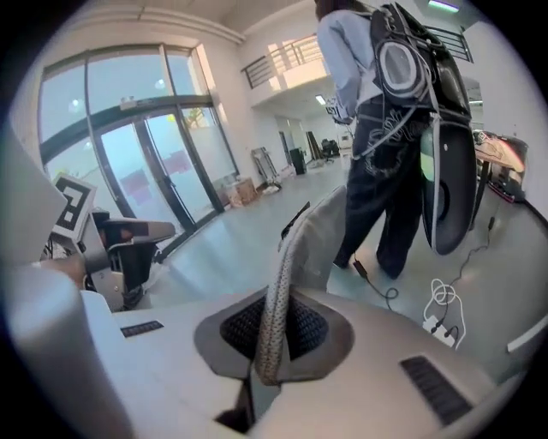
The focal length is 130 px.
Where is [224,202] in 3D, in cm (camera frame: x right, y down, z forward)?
(-128.7, -48.3, 301.9)

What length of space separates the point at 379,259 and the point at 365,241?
26.1cm

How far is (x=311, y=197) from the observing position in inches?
86.28

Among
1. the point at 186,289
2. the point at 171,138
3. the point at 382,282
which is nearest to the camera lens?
the point at 382,282

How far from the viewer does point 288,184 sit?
3.329m

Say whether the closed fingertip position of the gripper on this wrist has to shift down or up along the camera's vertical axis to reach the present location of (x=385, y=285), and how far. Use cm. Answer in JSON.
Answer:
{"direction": "down", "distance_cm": 37.0}

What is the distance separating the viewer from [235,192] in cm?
275.8

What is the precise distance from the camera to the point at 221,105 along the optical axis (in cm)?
231.7

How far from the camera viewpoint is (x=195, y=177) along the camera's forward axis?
2.364 meters

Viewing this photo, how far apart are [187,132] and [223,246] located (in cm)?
241.6

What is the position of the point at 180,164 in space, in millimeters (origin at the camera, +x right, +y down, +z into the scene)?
(-1890, -1134, 2057)

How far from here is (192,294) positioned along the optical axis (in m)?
1.054

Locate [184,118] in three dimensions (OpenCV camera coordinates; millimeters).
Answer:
(-1889, -2107, 1884)

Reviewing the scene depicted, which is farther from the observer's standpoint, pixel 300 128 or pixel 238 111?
pixel 300 128

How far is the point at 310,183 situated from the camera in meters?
2.878

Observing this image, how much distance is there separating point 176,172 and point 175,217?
0.850 metres

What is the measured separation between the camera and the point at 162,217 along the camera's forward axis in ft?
6.154

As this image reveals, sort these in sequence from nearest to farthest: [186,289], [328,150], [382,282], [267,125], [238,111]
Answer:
[382,282] < [186,289] < [238,111] < [267,125] < [328,150]

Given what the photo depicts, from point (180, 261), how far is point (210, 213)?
132.5 centimetres

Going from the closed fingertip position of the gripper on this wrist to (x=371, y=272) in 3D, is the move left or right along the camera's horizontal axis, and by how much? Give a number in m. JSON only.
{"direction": "right", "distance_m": 0.686}

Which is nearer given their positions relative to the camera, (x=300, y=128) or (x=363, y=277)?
(x=363, y=277)

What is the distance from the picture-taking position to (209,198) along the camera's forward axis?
2.675 meters

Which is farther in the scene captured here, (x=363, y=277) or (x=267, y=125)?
(x=267, y=125)

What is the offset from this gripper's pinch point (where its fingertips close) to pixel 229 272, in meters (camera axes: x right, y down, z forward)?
(-0.471, 0.443, 1.107)

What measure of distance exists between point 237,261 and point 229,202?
6.696 feet

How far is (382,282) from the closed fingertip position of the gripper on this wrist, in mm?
999

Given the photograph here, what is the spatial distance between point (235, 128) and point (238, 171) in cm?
111.0
